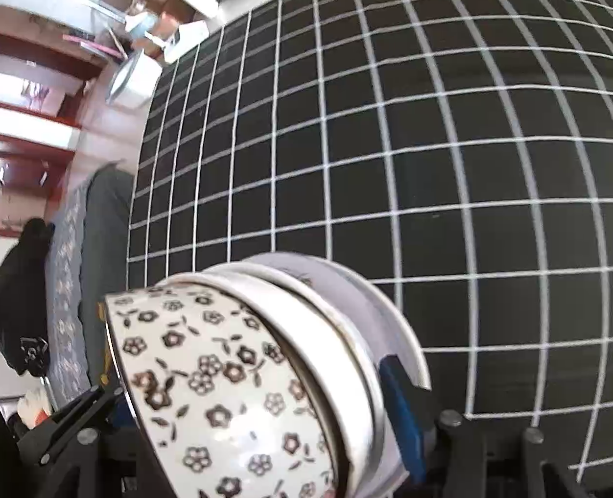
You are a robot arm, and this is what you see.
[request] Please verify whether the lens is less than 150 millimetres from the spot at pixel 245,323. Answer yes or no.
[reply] yes
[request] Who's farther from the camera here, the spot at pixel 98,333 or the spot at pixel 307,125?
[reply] Comparing how far the spot at pixel 98,333 and the spot at pixel 307,125 are from the camera, the farther is the spot at pixel 98,333.
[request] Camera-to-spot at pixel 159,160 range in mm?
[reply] The spot at pixel 159,160 sits 376 millimetres from the camera.
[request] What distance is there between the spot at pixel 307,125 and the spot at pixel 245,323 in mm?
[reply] The Euclidean distance from the spot at pixel 307,125 to the spot at pixel 245,323 measures 225 millimetres.
